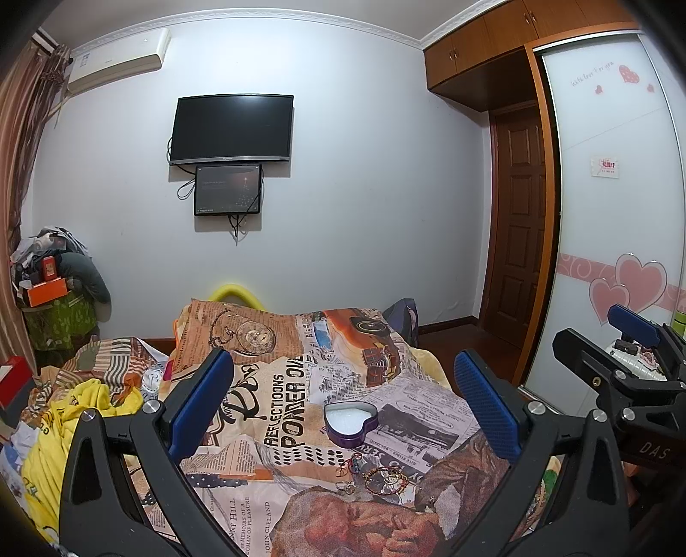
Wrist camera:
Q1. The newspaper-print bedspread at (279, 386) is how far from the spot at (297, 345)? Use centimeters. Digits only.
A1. 27.2

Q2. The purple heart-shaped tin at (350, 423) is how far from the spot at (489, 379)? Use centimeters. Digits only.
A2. 40.8

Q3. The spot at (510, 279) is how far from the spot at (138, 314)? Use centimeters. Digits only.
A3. 277.3

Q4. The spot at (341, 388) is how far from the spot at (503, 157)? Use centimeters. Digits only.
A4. 223.5

